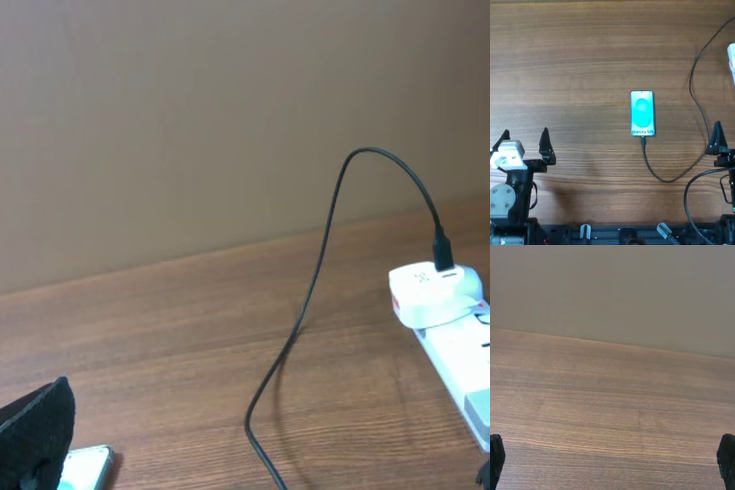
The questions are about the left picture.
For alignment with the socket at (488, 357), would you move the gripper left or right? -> right
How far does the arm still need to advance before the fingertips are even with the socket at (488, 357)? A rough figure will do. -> ~7 inches
